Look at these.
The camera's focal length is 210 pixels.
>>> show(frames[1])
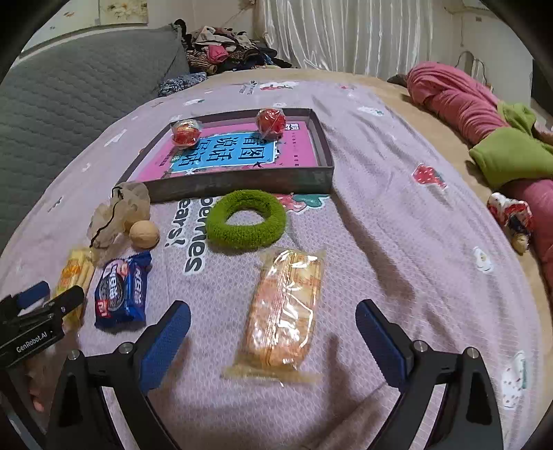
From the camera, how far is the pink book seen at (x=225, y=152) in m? 0.312
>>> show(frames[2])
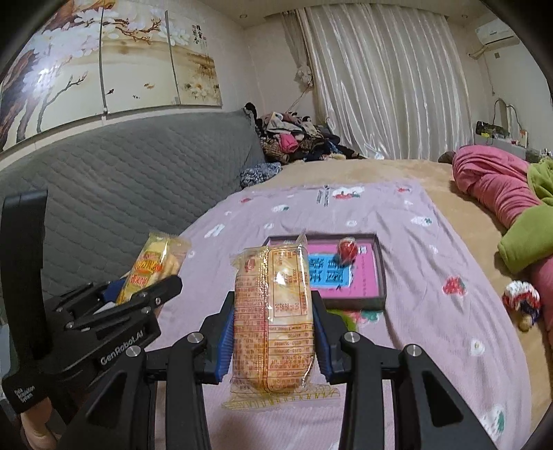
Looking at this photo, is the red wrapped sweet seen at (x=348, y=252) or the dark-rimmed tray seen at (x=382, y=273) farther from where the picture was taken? red wrapped sweet
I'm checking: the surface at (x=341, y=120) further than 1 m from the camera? yes
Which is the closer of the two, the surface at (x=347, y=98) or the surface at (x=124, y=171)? surface at (x=124, y=171)
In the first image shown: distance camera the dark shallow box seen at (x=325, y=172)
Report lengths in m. 0.228
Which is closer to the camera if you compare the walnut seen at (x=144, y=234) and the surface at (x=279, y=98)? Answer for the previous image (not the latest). walnut seen at (x=144, y=234)
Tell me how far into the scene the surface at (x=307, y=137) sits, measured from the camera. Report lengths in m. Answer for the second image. 1.882
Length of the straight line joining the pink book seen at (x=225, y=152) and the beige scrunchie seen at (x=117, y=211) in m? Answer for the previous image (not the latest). 0.196
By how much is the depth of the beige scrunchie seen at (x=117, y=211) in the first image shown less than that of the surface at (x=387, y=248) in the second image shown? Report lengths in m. 0.314
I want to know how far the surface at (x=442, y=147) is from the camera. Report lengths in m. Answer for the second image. 1.946
